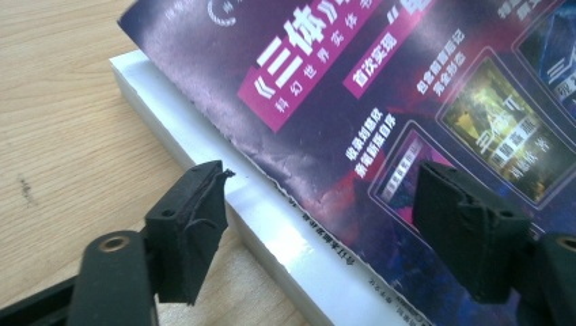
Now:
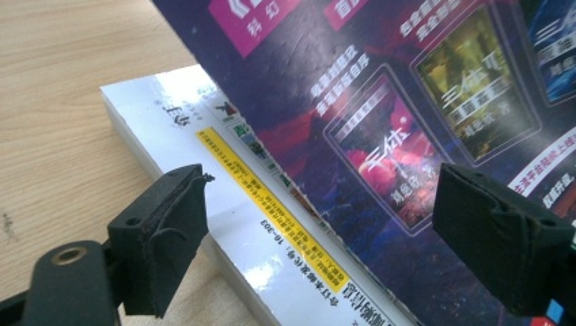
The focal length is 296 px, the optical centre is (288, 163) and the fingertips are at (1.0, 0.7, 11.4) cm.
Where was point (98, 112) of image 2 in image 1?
[107, 79]
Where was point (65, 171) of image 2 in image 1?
[78, 138]
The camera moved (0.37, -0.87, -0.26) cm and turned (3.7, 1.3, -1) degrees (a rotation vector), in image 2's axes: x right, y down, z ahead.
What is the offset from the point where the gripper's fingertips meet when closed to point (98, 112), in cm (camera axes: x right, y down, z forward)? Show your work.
In image 1: (107, 79)
Lens distortion: small
With the camera's turn undone = (107, 79) rotated by (-3.7, -1.3, 1) degrees = (102, 95)
Disparity in y = 95 - 112 = -17 px
Pixels from centre = 95 - 163 = -68 px
Depth = (focal length · move down - pixels from centre · move ahead) / disparity = (296 · (-0.87) - (-68) · (-0.26)) / (-17) = (-257.52 - 17.68) / (-17) = -275.2 / (-17) = 16.2 cm
Right of the camera = (x - centre x) · depth / focal length = (98 - 288) · 16.2 / 296 = -10.4 cm
Down from the camera = (y - centre y) · depth / focal length = (112 - 163) · 16.2 / 296 = -2.8 cm
From the fingertips = (right, down, depth) - fingertips = (-10.4, -2.8, 16.2) - (1.0, 0.7, 11.4) = (-11.4, -3.5, 4.8) cm
If I closed now, would that point be between the fingertips? no
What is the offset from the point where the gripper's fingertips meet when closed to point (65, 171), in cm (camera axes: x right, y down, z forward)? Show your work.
In image 1: (78, 138)
Lens distortion: small
With the camera's turn undone = (78, 138) rotated by (-3.7, -1.3, 1) degrees = (69, 153)
Disparity in y = 153 - 171 = -18 px
Pixels from centre = 153 - 163 = -10 px
Depth = (focal length · move down - pixels from centre · move ahead) / disparity = (296 · (-0.87) - (-10) · (-0.26)) / (-18) = (-257.52 - 2.6) / (-18) = -260.12 / (-18) = 14.5 cm
Right of the camera = (x - centre x) · depth / focal length = (65 - 288) · 14.5 / 296 = -10.9 cm
Down from the camera = (y - centre y) · depth / focal length = (171 - 163) · 14.5 / 296 = 0.4 cm
From the fingertips = (right, down, depth) - fingertips = (-10.9, 0.4, 14.5) - (1.0, 0.7, 11.4) = (-11.9, -0.3, 3.1) cm
If I closed now, would that point be between the fingertips? no
